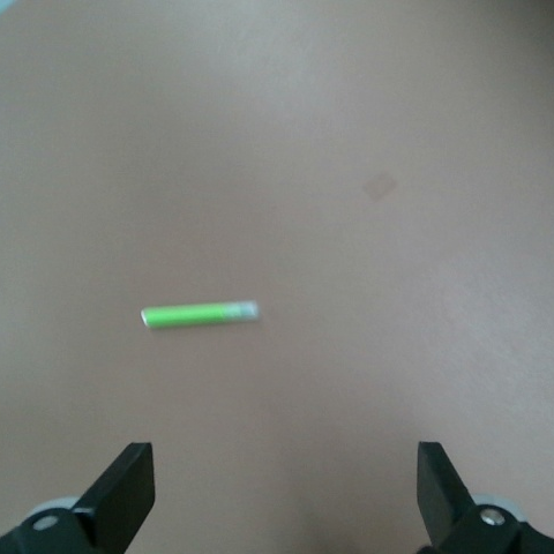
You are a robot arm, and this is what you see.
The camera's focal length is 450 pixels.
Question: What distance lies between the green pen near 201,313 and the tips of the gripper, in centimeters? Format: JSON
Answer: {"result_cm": 32.3}

